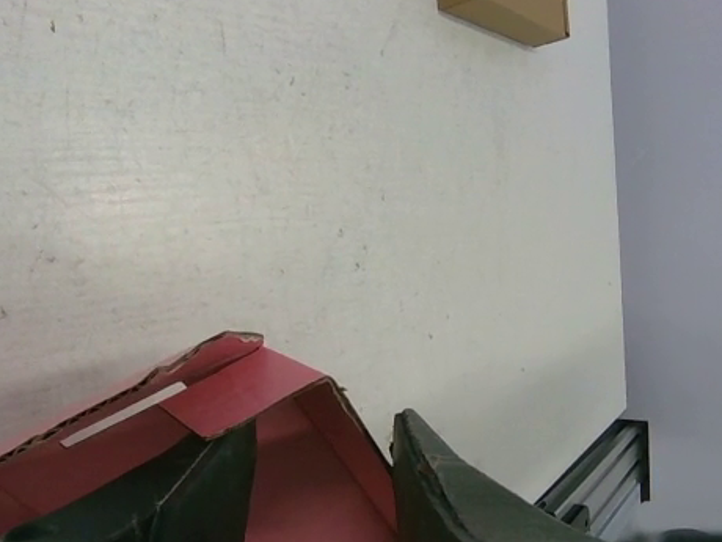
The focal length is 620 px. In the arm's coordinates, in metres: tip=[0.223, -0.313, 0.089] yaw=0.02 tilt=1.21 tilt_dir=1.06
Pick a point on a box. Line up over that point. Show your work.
Box: pixel (518, 2)
Going straight down, the gripper lands at: (139, 408)
Offset right in the picture ≈ 0.217 m
Offset up in the picture ≈ 0.229 m
Picture right, in the arm's axes = (cos(yaw), sin(yaw)) = (cos(0.02), sin(0.02)) = (1.000, 0.020)
Picture up, in the arm's axes = (-sin(yaw), cos(yaw)) = (-0.020, 1.000)
Move = offset right * picture right + offset up * picture up = 0.217 * (1.000, 0.020) + 0.229 * (-0.020, 1.000) = (0.212, 0.233) m
Target = tip + move = (0.223, -0.313) + (0.212, 0.233) = (0.435, -0.080) m
Distance to move = sqrt(0.212^2 + 0.233^2) = 0.315 m
Lined up before moving (within 0.02 m)? 0.315 >= 0.02, so no
